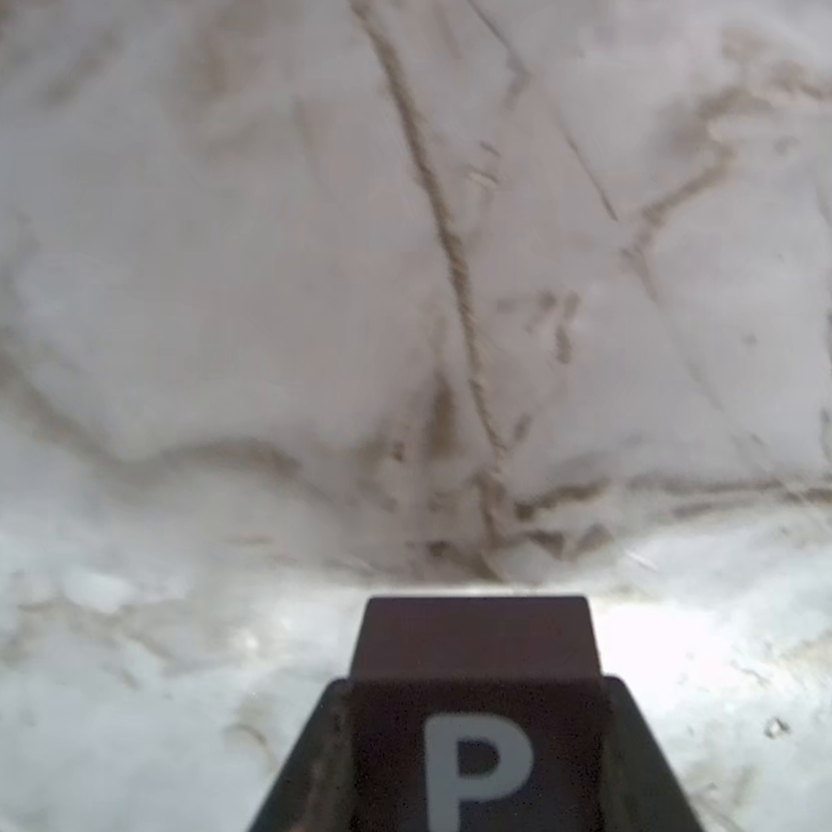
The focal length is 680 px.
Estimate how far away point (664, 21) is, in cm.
10.4
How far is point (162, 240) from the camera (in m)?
0.11
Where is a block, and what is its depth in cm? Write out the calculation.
Position in the image: (473, 673)
Edges: (352, 732), (601, 732)
Apparent size = 601 - 352 = 249 px
True size ≈ 3.0 cm
Depth = focal length * true size / apparent size = 680 * 3.0 / 249 = 8.2 cm
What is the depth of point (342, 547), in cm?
11.6
